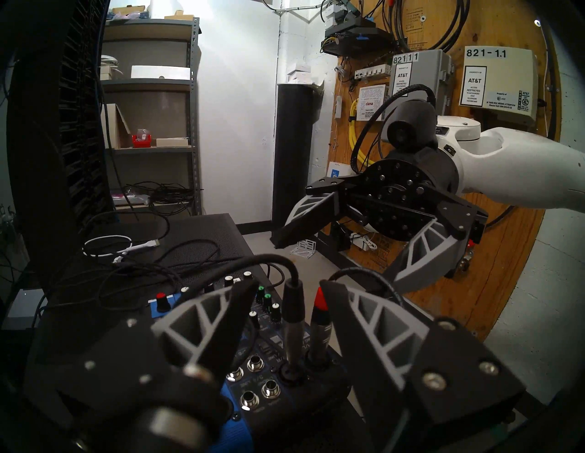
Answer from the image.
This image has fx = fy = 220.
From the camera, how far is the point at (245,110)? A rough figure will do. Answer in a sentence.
The depth at the point at (245,110) is 1.6 m.
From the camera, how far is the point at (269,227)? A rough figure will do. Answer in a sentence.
The depth at the point at (269,227) is 2.1 m.
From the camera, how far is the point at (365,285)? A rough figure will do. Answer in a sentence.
The depth at the point at (365,285) is 1.4 m.
